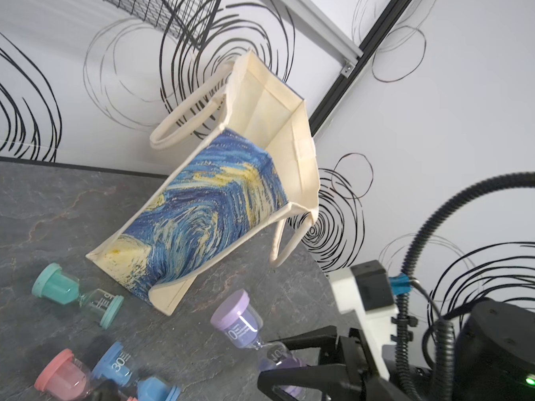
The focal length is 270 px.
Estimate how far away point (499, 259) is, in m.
0.531
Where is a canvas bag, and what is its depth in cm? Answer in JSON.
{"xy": [259, 135], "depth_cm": 56.4}
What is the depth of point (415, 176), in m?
0.631
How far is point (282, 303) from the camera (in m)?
0.585
